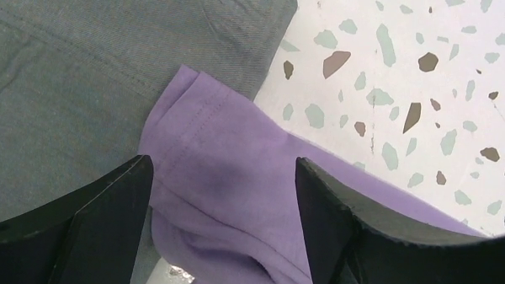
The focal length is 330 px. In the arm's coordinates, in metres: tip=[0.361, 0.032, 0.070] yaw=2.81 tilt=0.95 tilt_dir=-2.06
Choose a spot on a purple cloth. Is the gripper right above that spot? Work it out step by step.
Purple cloth: at (227, 223)
Going straight down, the gripper lands at: (212, 160)
Offset right in the image ~ 0.007 m
Offset up in the image ~ -0.033 m
Image right, in the arm's axes = (cos(yaw), sin(yaw)) = (cos(2.81), sin(2.81)) = (-0.946, 0.326)
Image up, in the arm's axes = (-sin(yaw), cos(yaw)) = (-0.326, -0.946)
Move = offset right * image right + offset up * image up = 0.007 * (-0.946, 0.326) + (-0.033) * (-0.326, -0.946) = (0.004, 0.034) m
Target = tip + move = (0.361, 0.032) + (0.004, 0.034) = (0.365, 0.066) m
Length of the move = sqrt(0.004**2 + 0.034**2) = 0.034 m
Lined up (within 0.02 m)? 0.034 >= 0.02, so no
